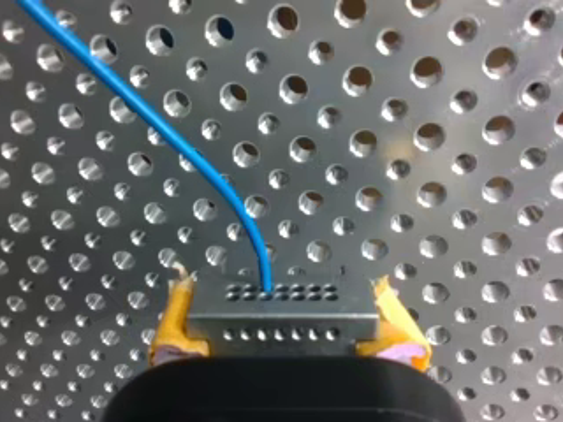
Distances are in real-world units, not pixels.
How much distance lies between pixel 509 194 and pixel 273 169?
0.077 metres

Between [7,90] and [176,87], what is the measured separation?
6.2 cm

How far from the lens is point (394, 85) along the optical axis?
0.163 m

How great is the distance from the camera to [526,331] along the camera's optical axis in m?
0.196

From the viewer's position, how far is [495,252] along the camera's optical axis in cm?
18.4

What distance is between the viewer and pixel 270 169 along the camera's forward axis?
0.183m

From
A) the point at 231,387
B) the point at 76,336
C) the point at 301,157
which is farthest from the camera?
the point at 76,336

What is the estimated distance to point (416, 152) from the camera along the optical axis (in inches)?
6.76

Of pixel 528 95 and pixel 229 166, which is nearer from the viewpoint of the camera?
pixel 528 95

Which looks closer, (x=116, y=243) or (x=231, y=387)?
(x=231, y=387)

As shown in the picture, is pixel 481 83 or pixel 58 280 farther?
pixel 58 280

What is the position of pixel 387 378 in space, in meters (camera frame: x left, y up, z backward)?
(-0.017, -0.027, -0.085)

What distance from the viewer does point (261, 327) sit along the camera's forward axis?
4.76 inches

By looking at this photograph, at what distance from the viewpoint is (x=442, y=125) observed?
0.546ft

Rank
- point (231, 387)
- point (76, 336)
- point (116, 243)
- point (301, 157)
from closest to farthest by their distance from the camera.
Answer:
point (231, 387) → point (301, 157) → point (116, 243) → point (76, 336)

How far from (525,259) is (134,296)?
0.499 ft

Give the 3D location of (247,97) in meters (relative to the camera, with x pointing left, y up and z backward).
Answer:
(0.011, 0.037, -0.173)

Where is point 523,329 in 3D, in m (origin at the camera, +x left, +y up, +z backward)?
(-0.089, -0.044, -0.196)

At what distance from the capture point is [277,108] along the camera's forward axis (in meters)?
0.173

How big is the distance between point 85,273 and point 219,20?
0.118 m

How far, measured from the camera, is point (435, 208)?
0.179 meters

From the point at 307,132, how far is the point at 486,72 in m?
0.056

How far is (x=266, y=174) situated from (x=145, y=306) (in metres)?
0.084
